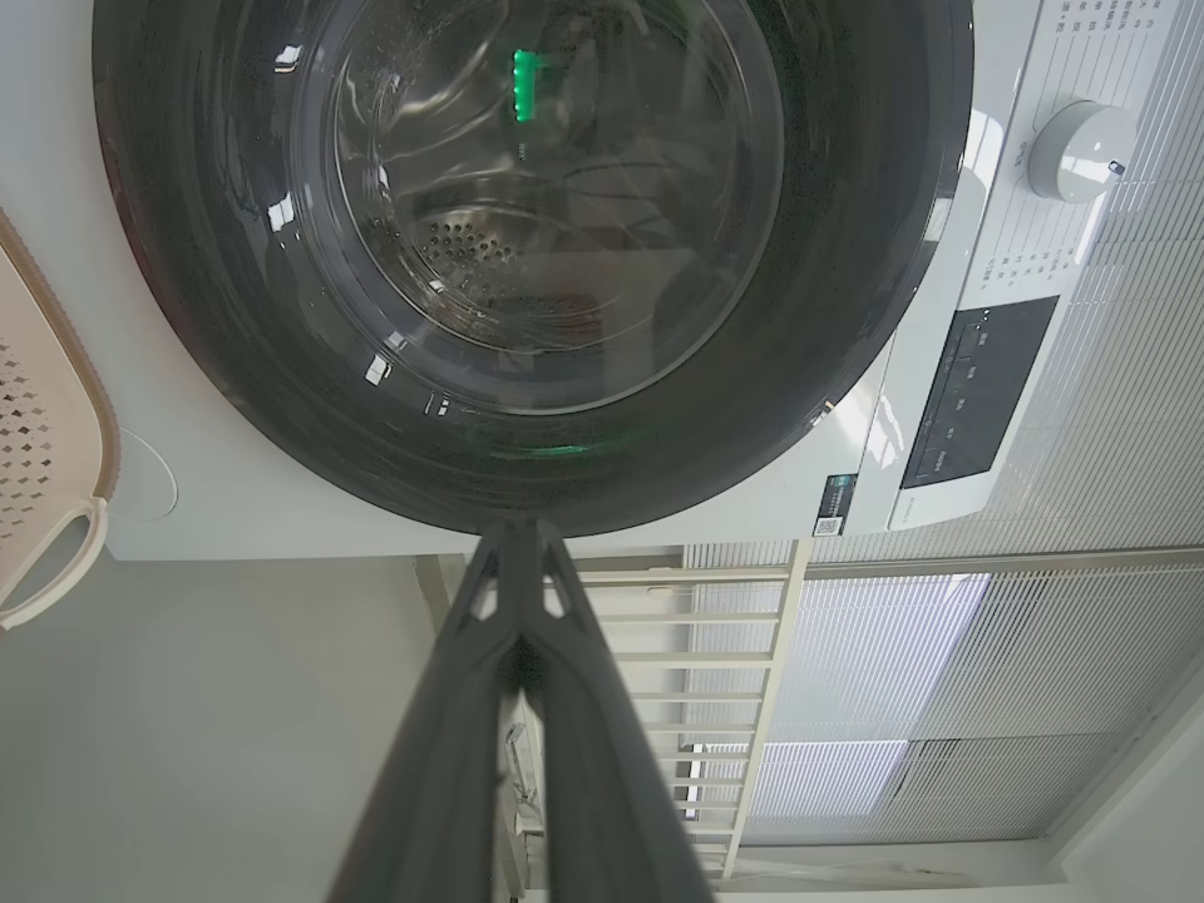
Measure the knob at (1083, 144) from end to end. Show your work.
True size ≈ 5.3 cm
Endpoints: (1070, 202), (1094, 103)
Apparent size = sqrt((1094 - 1070)^2 + (202 - 103)^2) = 102 px
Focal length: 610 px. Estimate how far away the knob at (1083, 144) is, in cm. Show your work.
Depth = focal length * true size / apparent size = 610 * 5.3 / 102 = 31.7 cm
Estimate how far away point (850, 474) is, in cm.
47.4
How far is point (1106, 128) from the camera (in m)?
0.328
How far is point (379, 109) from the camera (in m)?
0.388
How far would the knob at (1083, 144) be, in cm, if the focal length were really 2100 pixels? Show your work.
Depth = focal length * true size / apparent size = 2100 * 5.3 / 102 = 109.1 cm
